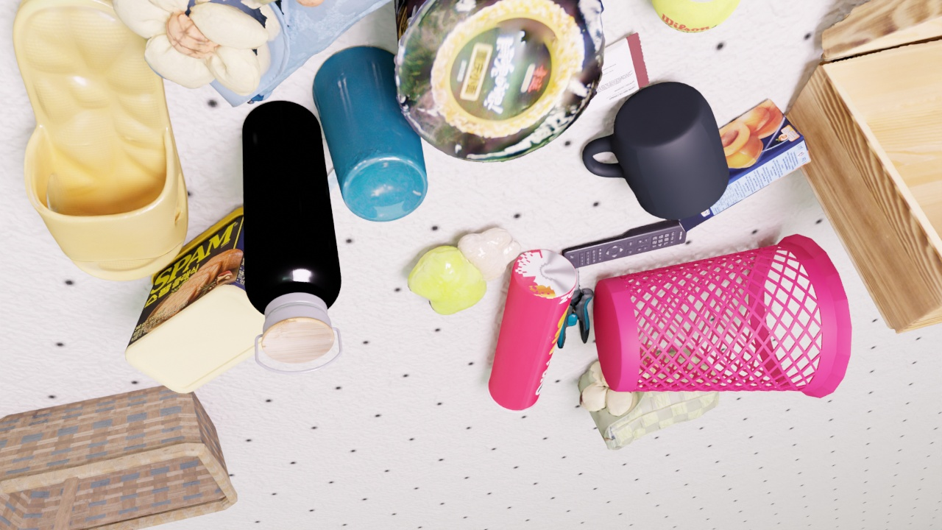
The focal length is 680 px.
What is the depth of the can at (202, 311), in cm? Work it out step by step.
Edges: (241, 208), (178, 392)
Real size across the line of sight ≈ 16.6 cm
Apparent size = sqrt((241 - 178)^2 + (392 - 208)^2) = 194 px
Distance = focal length * real size / apparent size = 680 * 16.6 / 194 = 58.2 cm
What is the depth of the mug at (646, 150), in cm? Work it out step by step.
Edges: (619, 107), (720, 197)
Real size across the line of sight ≈ 12.0 cm
Apparent size = sqrt((720 - 619)^2 + (197 - 107)^2) = 135 px
Distance = focal length * real size / apparent size = 680 * 12.0 / 135 = 60.4 cm
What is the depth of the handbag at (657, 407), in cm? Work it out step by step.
Edges: (583, 372), (715, 406)
Real size across the line of sight ≈ 18.0 cm
Apparent size = sqrt((715 - 583)^2 + (406 - 372)^2) = 136 px
Distance = focal length * real size / apparent size = 680 * 18.0 / 136 = 90.0 cm
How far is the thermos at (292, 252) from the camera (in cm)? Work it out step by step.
Edges: (290, 101), (294, 371)
Real size across the line of sight ≈ 18.6 cm
Apparent size = sqrt((294 - 290)^2 + (371 - 101)^2) = 270 px
Distance = focal length * real size / apparent size = 680 * 18.6 / 270 = 46.8 cm
